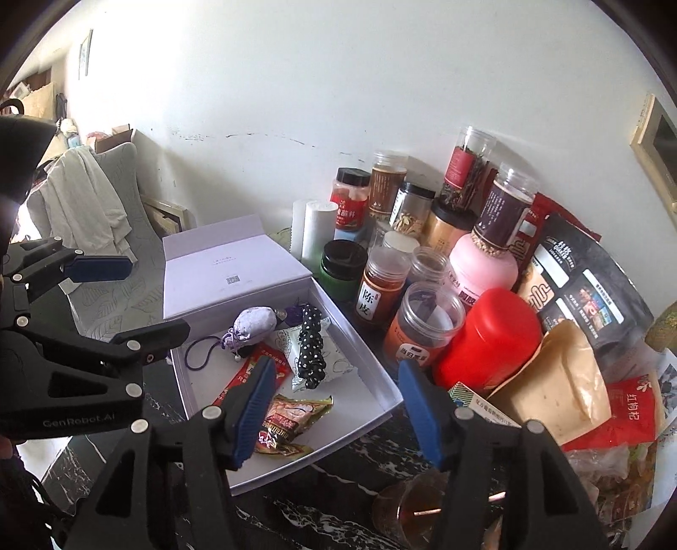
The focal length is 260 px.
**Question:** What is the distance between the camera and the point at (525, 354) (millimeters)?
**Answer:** 230 mm.

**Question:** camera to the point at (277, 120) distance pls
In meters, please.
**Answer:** Roughly 0.455 m.

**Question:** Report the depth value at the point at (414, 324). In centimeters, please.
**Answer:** The point at (414, 324) sits about 29.9 cm away.

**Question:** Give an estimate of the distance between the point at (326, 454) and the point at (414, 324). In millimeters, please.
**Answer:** Around 184 mm, point to point.

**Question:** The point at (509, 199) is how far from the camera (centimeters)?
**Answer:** It's about 25.2 cm away.

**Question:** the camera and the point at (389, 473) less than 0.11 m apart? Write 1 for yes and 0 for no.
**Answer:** 0

